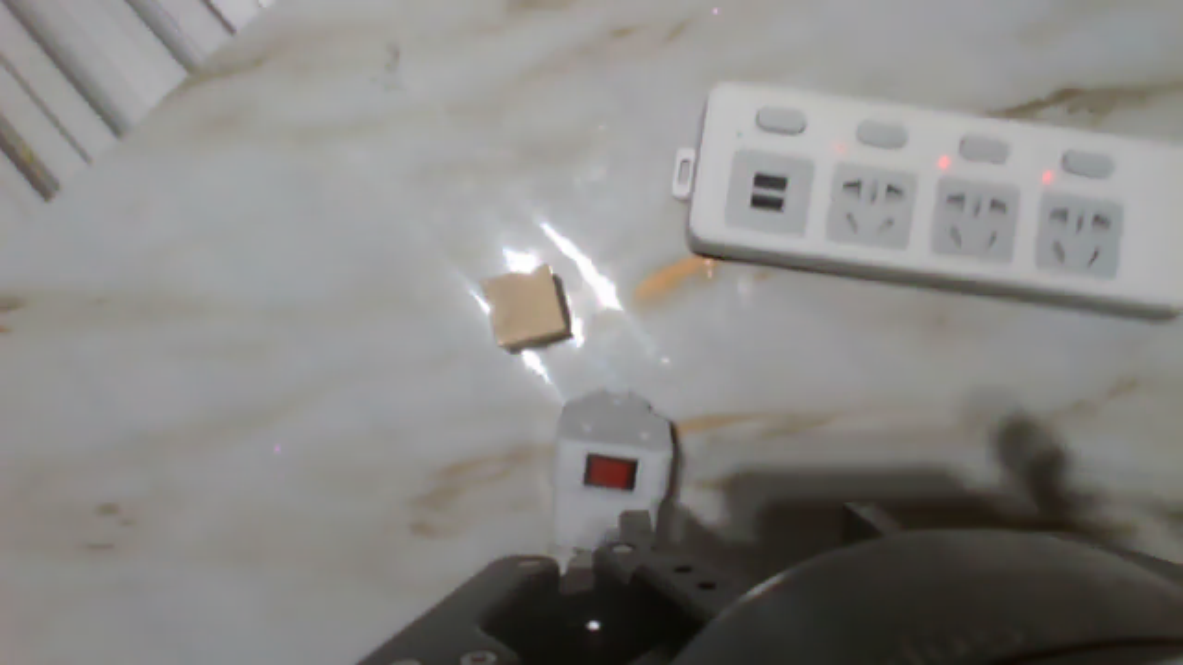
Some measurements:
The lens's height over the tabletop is thirty-eight centimetres.
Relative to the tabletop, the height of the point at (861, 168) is three centimetres.
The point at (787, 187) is three centimetres above the tabletop.
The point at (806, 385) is zero centimetres above the tabletop.
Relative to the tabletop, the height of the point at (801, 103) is three centimetres.
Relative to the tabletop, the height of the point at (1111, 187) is three centimetres.
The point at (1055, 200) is three centimetres above the tabletop.
